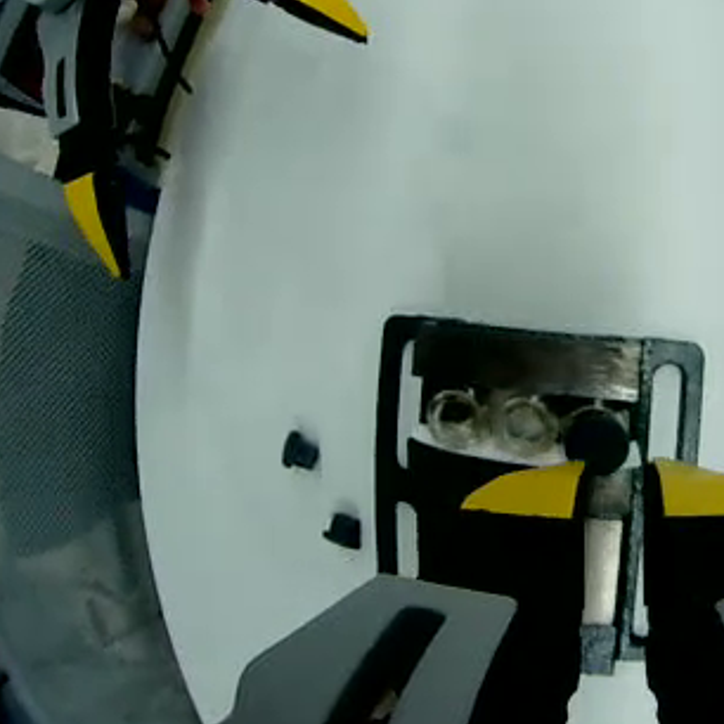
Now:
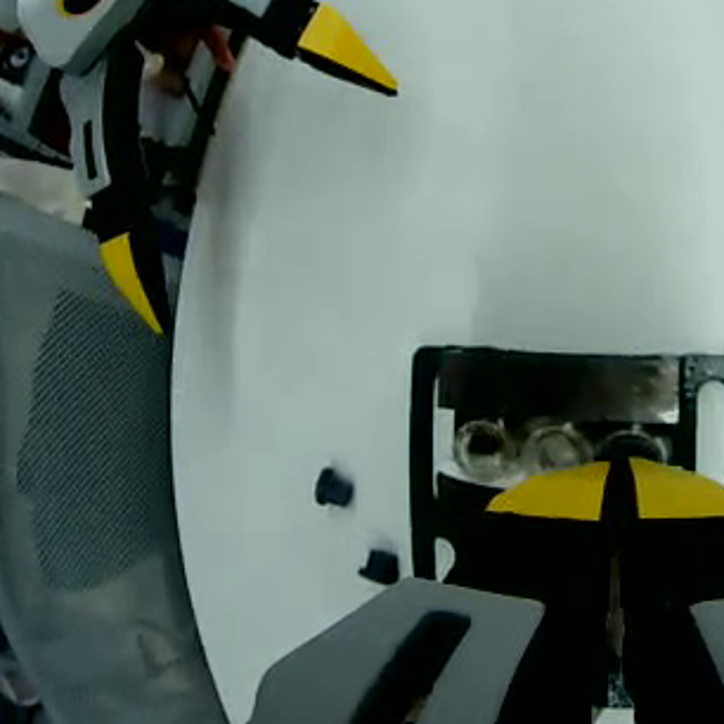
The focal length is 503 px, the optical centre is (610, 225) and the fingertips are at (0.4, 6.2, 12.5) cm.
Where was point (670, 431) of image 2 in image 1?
[630, 408]
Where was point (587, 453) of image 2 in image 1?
[553, 426]
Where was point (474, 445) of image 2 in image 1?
[446, 414]
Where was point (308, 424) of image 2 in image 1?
[274, 387]
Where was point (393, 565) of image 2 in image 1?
[356, 529]
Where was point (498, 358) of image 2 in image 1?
[467, 331]
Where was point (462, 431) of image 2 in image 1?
[435, 400]
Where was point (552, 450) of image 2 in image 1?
[519, 421]
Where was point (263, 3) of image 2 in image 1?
out of view
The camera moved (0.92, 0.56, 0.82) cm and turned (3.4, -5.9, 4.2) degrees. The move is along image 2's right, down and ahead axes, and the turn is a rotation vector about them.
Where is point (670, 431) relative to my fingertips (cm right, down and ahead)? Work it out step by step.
In image 1: (630, 408)
Lens distortion: too large to triangulate
Estimated depth ~ 14.5 cm
Right of the camera ~ 1.8 cm
Down from the camera ~ 6.3 cm
Offset = (right, down, depth) - fingertips = (1.8, 6.3, 14.5) - (0.4, 6.2, 12.5) = (1.4, 0.1, 2.0) cm
If I closed now, would that point be between the fingertips? no
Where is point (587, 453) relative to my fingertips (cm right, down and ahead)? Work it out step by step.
In image 1: (553, 426)
Lens distortion: significant, but it mostly cancels in the depth
Without the rotation = (553, 426) rotated by (-3.4, 5.9, -4.2) degrees = (620, 462)
Disparity in x = 620 - 587 = 33 px
Pixels from centre = 620 - 610 = 10 px
Depth = (focal length * move right - pixels from centre * move ahead) / disparity = (503 * 0.92 - 10 * 0.82) / 33 = (462.76 - 8.2) / 33 = 454.56 / 33 = 13.8 cm
Right of the camera ~ -0.7 cm
Down from the camera ~ 6.7 cm
Offset = (right, down, depth) - fingertips = (-0.7, 6.7, 13.8) - (0.4, 6.2, 12.5) = (-1.1, 0.5, 1.3) cm
If I closed now, would that point be between the fingertips? maybe
